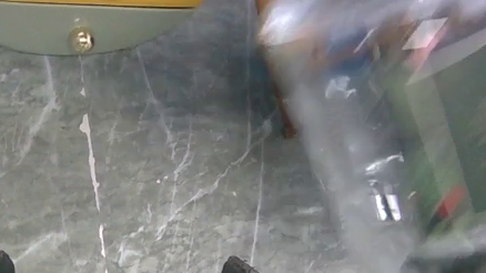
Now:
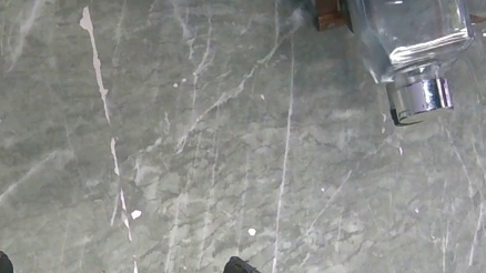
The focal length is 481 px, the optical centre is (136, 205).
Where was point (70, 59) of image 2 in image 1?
[69, 156]
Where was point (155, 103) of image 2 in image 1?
[140, 196]
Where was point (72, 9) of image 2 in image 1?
[74, 115]
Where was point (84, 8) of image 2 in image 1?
[84, 115]
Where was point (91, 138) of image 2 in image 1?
[83, 223]
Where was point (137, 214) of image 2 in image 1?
out of view
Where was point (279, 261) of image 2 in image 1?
out of view
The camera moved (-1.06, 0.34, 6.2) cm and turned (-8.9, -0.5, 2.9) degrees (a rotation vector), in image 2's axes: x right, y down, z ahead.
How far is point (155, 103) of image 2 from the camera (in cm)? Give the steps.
Same point in image 1: (140, 196)
Lens distortion: small
With the camera's turn undone = (140, 196) rotated by (8.9, 0.5, -2.9) degrees = (142, 120)
Disparity in y = 120 - 103 = 17 px
Pixels from centre = 120 - 205 = -85 px
Depth = (focal length · move down - pixels from centre · move ahead) / disparity = (481 · 0.34 - (-85) · 6.2) / 17 = (163.54 - (-527)) / 17 = 690.54 / 17 = 40.6 cm
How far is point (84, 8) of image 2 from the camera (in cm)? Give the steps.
Same point in image 1: (84, 115)
Lens distortion: small
With the camera's turn undone = (84, 115) rotated by (8.9, 0.5, -2.9) degrees = (80, 38)
Disparity in y = 38 - 8 = 30 px
Pixels from centre = 38 - 205 = -167 px
Depth = (focal length · move down - pixels from centre · move ahead) / disparity = (481 · 0.34 - (-167) · 6.2) / 30 = (163.54 - (-1035.4)) / 30 = 1198.94 / 30 = 40.0 cm
